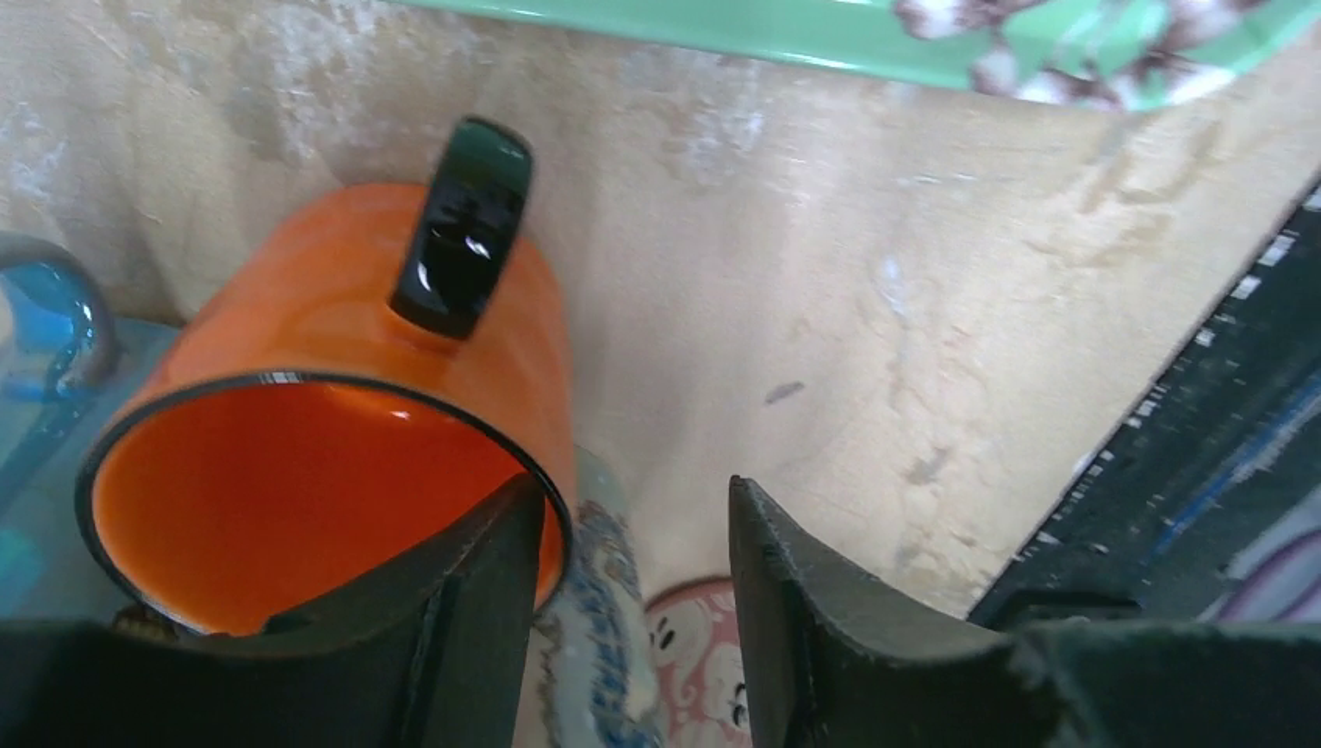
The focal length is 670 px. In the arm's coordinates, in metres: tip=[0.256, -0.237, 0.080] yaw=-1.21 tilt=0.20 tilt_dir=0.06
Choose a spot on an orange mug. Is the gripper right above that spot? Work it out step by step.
Orange mug: pixel (318, 424)
Going straight down, the gripper lands at: (629, 320)
Offset right in the image ≈ -0.086 m
Offset up in the image ≈ -0.012 m
Image right, in the arm's axes = (cos(yaw), sin(yaw)) = (cos(-1.21), sin(-1.21)) = (0.353, -0.936)
Image up, in the arm's axes = (-sin(yaw), cos(yaw)) = (0.936, 0.353)
Move = offset right · image right + offset up · image up = -0.086 · (0.353, -0.936) + (-0.012) · (0.936, 0.353) = (-0.042, 0.076) m
New position = tip + move = (0.256, -0.237) + (-0.042, 0.076) = (0.214, -0.161) m
Length of the move = √((-0.042)² + 0.076²) = 0.087 m
Lined up (within 0.02 m)? 0.087 ≥ 0.02, so no
